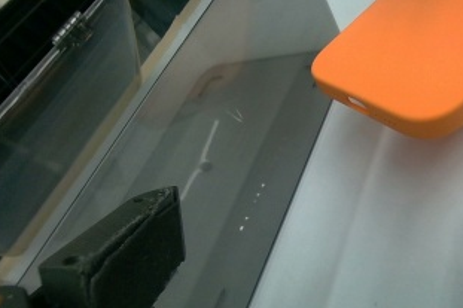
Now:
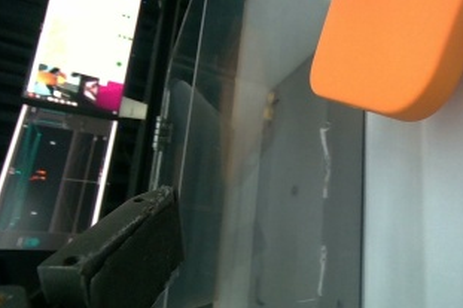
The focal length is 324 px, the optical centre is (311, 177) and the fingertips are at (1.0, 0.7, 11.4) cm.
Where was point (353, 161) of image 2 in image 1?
[293, 162]
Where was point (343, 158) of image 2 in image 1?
[282, 156]
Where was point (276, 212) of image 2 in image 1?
[171, 180]
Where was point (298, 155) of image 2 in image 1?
[226, 136]
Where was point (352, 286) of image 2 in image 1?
[247, 277]
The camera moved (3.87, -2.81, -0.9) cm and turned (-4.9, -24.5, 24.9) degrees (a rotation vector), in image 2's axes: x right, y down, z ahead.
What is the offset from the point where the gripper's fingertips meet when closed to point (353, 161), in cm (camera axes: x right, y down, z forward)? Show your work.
Same point in image 1: (293, 162)
Lens distortion: small
Without the rotation = (293, 162) rotated by (4.9, 24.5, -24.9) degrees = (422, 111)
Shift in x = 422 − 353 = 69 px
Pixels from centre = 422 − 311 = 111 px
Depth = (focal length × move right − pixels from centre × move ahead) ÷ shift = (324 × 3.87 − 111 × (-0.9)) ÷ 69 = (1253.88 − (-99.9)) ÷ 69 = 1353.78 ÷ 69 = 19.6 cm
Right of the camera = (x − centre x) × depth ÷ focal length = (353 − 311) × 19.6 ÷ 324 = 2.5 cm
Down from the camera = (y − centre y) × depth ÷ focal length = (161 − 177) × 19.6 ÷ 324 = -1.0 cm
Offset = (right, down, depth) − fingertips = (2.5, -1.0, 19.6) − (1.0, 0.7, 11.4) = (1.5, -1.7, 8.2) cm
Would the fingertips close on that exact spot? no
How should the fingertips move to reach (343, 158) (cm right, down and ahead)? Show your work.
Same point in image 1: (282, 156)
Lens distortion: small
Without the rotation = (282, 156) rotated by (4.9, 24.5, -24.9) degrees = (408, 111)
Shift in x = 408 − 343 = 65 px
Pixels from centre = 408 − 311 = 97 px
Depth = (focal length × move right − pixels from centre × move ahead) ÷ shift = (324 × 3.87 − 97 × (-0.9)) ÷ 65 = (1253.88 − (-87.3)) ÷ 65 = 1341.18 ÷ 65 = 20.6 cm
Right of the camera = (x − centre x) × depth ÷ focal length = (343 − 311) × 20.6 ÷ 324 = 2.0 cm
Down from the camera = (y − centre y) × depth ÷ focal length = (158 − 177) × 20.6 ÷ 324 = -1.2 cm
Offset = (right, down, depth) − fingertips = (2.0, -1.2, 20.6) − (1.0, 0.7, 11.4) = (1.0, -1.9, 9.2) cm
Would the fingertips close on that exact spot? no
